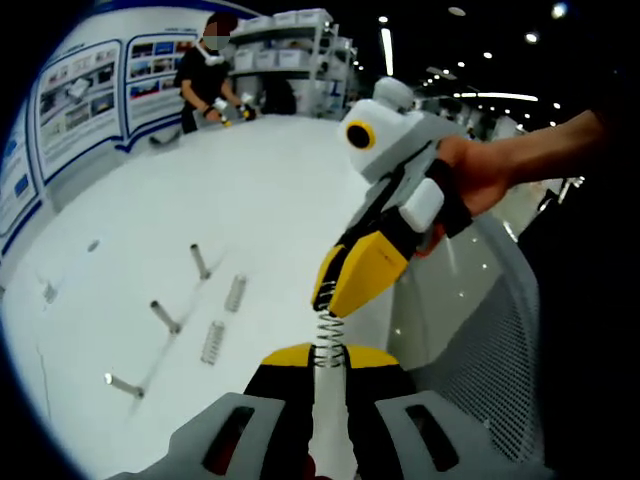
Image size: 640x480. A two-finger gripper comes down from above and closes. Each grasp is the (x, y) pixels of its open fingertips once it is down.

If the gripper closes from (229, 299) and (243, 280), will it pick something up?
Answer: No

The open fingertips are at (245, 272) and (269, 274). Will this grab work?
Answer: No

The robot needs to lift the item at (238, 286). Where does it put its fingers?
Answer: [[225, 287], [249, 292]]

